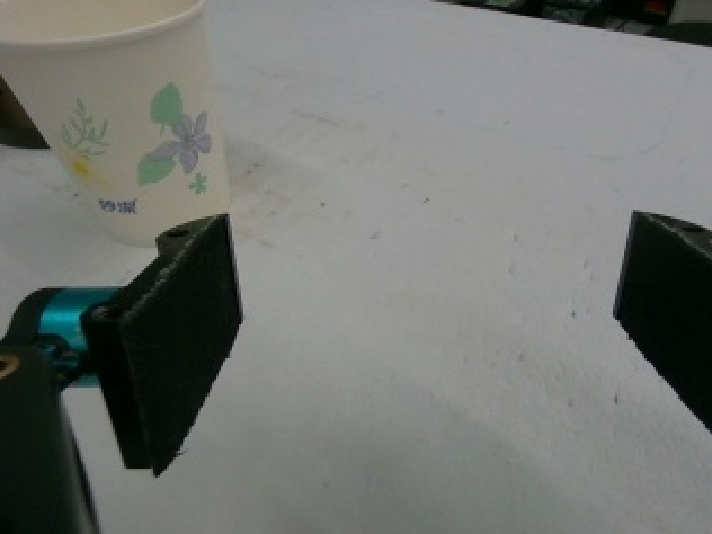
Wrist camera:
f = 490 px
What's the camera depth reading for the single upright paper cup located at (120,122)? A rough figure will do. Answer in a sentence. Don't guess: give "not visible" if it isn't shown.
The range from the camera to the single upright paper cup located at (120,122) is 16 cm.
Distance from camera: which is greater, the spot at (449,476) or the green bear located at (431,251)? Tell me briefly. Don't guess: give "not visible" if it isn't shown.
not visible
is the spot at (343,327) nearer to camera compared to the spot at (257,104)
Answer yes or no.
yes
